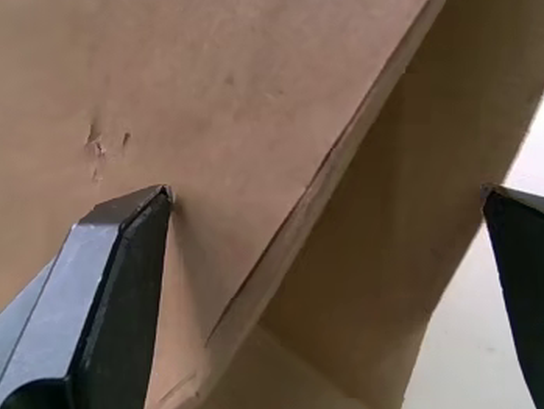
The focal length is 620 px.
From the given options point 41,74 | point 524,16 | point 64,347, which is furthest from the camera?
point 41,74

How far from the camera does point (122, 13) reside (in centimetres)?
11.3

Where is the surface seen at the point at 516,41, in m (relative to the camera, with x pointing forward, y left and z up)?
(0.086, -0.035, 0.023)

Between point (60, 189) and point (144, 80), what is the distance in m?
0.04

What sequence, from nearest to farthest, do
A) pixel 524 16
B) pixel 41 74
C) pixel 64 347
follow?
pixel 64 347 → pixel 524 16 → pixel 41 74

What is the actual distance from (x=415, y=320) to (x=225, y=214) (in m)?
0.05

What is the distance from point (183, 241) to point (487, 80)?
5.4cm

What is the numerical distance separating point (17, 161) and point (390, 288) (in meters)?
0.09

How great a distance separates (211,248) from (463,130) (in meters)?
0.04

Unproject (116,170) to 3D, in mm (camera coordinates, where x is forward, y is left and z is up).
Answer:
(118, 30, 6)

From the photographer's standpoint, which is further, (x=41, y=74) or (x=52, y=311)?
(x=41, y=74)

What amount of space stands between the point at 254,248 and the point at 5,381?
39 millimetres

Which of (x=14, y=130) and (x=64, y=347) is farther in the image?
(x=14, y=130)

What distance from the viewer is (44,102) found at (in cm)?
13.5

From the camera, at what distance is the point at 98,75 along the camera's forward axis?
12.0cm

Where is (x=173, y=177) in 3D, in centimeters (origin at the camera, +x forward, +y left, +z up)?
(10.3, 1.6, 0.5)

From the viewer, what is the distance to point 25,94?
140mm

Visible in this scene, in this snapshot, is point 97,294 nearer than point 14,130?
Yes

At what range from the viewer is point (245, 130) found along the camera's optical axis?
9.2 centimetres

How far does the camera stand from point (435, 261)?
0.364ft

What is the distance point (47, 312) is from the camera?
0.07m

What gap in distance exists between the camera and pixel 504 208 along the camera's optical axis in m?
0.09

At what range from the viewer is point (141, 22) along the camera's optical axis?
0.11 meters
